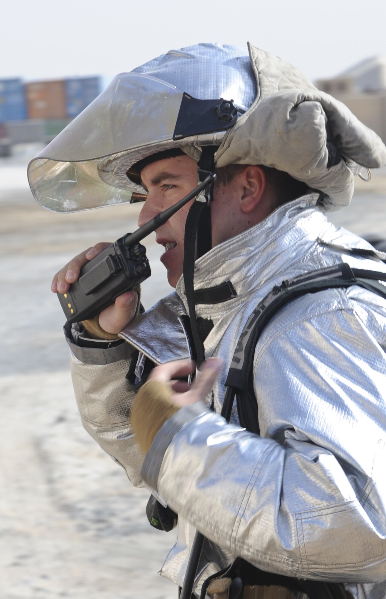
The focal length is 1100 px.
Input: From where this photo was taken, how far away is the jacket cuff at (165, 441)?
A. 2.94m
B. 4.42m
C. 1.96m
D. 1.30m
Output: D
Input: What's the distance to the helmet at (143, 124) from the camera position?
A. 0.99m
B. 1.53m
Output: B
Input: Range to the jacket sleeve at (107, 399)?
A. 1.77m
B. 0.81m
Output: A
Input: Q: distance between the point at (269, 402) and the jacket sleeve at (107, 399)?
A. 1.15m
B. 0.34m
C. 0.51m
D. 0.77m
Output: C
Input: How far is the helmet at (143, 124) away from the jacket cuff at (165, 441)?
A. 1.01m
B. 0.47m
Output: B
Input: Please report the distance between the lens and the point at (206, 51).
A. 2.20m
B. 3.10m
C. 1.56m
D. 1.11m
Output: C
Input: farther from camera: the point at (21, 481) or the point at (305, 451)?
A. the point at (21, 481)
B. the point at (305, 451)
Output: A
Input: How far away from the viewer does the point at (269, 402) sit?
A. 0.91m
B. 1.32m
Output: B
